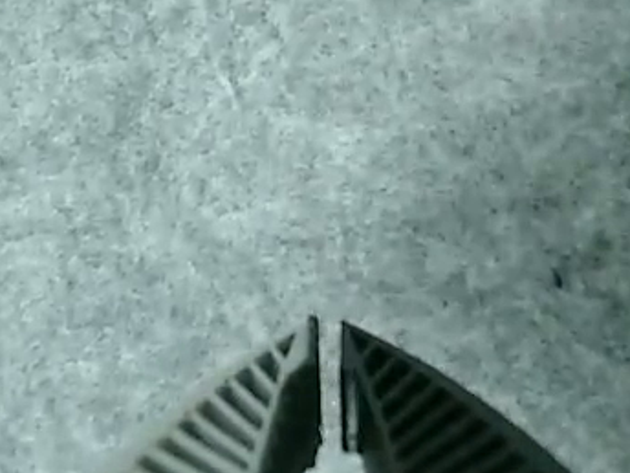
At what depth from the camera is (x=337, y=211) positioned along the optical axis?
0.136m

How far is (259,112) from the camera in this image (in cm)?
13.8

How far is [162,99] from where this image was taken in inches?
5.58

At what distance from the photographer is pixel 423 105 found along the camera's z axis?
0.428 ft

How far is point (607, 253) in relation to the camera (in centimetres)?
12.5

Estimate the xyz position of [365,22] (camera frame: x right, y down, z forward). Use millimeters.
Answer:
(8, -34, 131)

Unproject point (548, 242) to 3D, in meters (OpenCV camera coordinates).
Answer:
(0.037, 0.001, 0.127)

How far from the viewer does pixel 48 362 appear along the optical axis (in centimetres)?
15.2

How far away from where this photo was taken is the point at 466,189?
0.130 metres

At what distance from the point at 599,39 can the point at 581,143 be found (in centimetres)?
1.6

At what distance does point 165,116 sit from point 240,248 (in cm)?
2.5

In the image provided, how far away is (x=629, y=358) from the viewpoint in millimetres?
126

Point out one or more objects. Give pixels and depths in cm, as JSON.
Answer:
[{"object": "grey carpet", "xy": [198, 54], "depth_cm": 13.9}]

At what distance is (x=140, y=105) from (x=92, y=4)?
0.019m

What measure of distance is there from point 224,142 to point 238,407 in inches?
1.95
